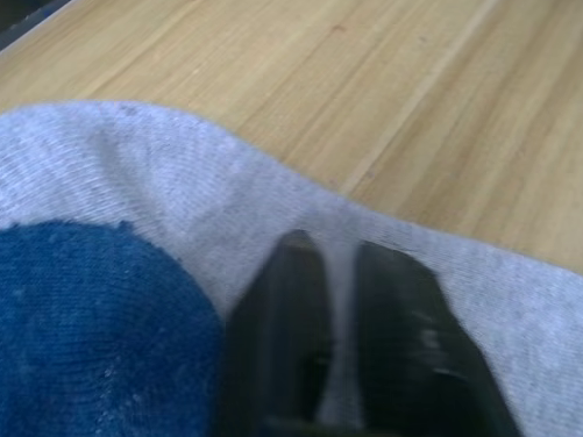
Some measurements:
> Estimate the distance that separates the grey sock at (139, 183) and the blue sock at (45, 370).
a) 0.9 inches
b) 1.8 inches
b
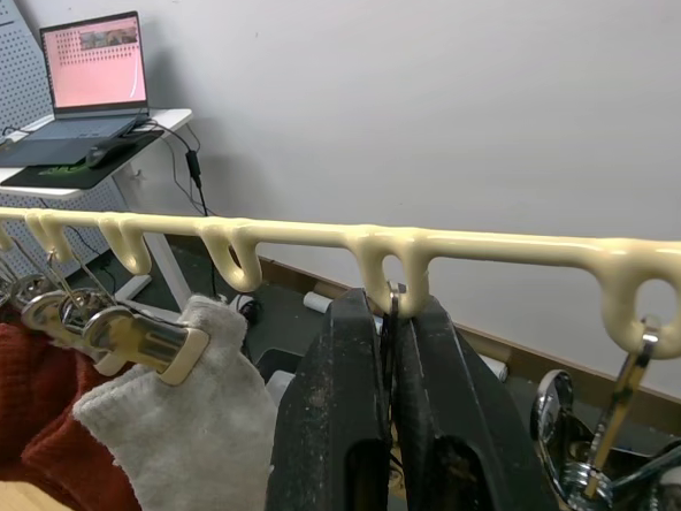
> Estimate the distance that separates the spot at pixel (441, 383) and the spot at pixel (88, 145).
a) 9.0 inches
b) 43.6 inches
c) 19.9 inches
b
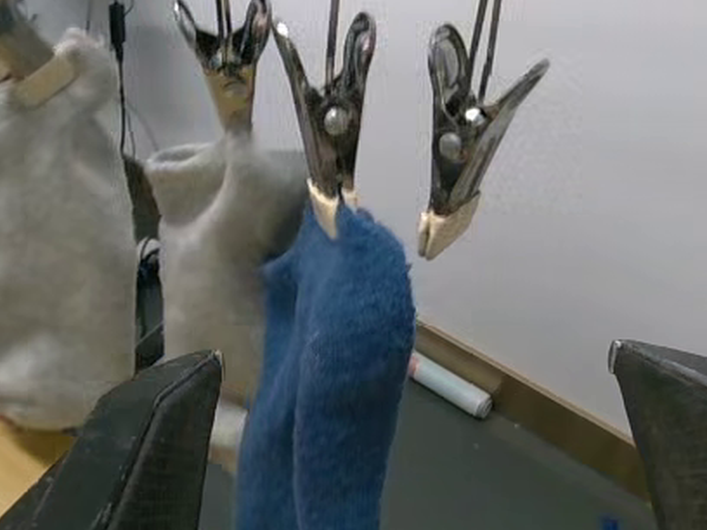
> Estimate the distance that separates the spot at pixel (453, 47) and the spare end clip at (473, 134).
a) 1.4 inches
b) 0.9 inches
b
